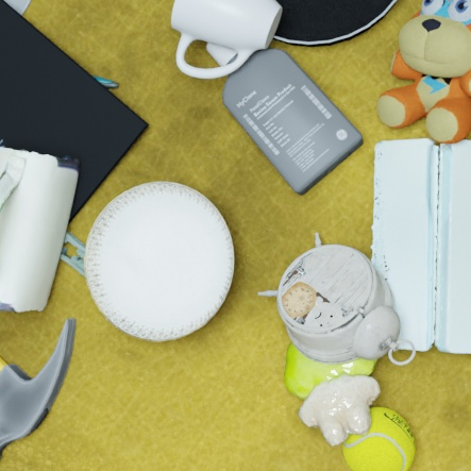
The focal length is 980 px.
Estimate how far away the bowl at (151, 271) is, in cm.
93.4
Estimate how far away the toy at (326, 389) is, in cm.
88.8
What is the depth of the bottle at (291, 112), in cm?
95.6
